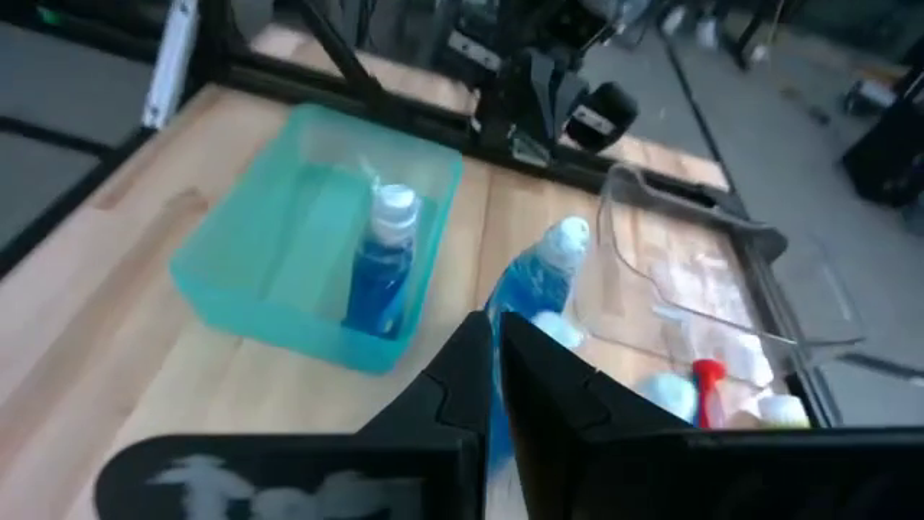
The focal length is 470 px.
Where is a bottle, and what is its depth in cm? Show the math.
Location: (383, 259)
Opposite edges: (356, 254), (410, 264)
Apparent size = √((410 − 356)² + (264 − 254)²) = 55 px
Real size ≈ 3.7 cm
Depth = focal length × real size / apparent size = 470 × 3.7 / 55 = 31.6 cm
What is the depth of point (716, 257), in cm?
61.5
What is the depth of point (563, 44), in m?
0.38
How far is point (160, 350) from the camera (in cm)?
35.9
